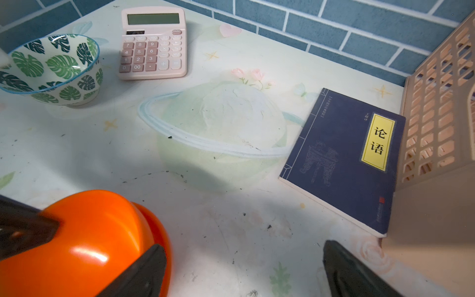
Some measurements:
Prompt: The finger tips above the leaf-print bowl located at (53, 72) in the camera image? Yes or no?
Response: No.

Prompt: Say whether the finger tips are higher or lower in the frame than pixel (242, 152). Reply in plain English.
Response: The finger tips are lower in the frame.

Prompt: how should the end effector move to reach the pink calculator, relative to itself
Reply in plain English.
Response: 16.7 cm to the left, 13.8 cm up and 31.7 cm forward, gripper frame.

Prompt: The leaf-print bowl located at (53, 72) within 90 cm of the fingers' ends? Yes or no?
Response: yes

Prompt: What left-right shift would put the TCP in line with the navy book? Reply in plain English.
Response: 13.5 cm to the right, approximately.

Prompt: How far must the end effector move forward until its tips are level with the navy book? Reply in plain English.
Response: Around 13.4 cm forward.

